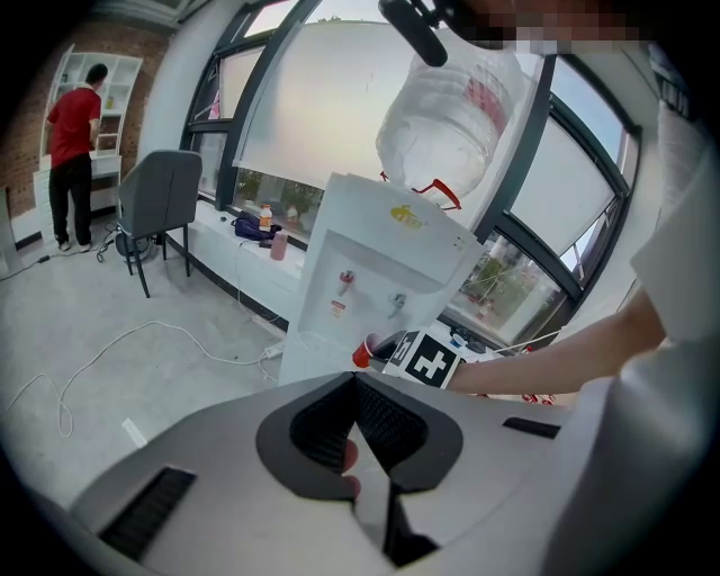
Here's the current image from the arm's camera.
### Could you estimate how far the point at (422, 297) is from the camera?
approx. 33.4 centimetres

### Given the point at (224, 380) and the point at (203, 272), return the one closer to the camera.
the point at (224, 380)

### which is deeper the point at (461, 386) or the point at (285, 217)
the point at (285, 217)

### the point at (321, 342) vs the point at (210, 327), which is further away
the point at (210, 327)

### Between the point at (203, 272) and the point at (224, 380), what's the distance?
approx. 84.1 centimetres

